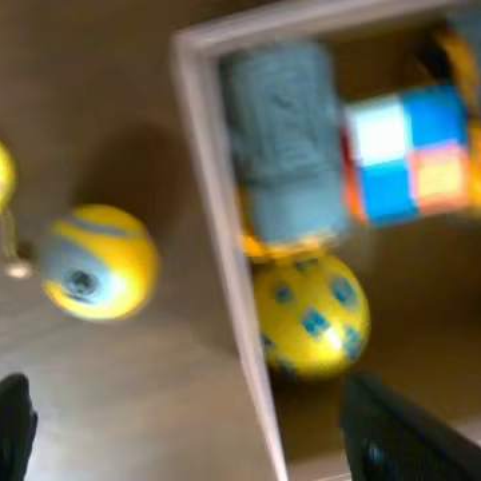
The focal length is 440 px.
**Question:** With the camera held level facing south, which way from centre lies the ball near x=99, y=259, west or east?
1) west
2) east
**Answer:** 2

**Question:** Which border of the image, right or left, is nearer to the ball?
1) right
2) left
**Answer:** 2

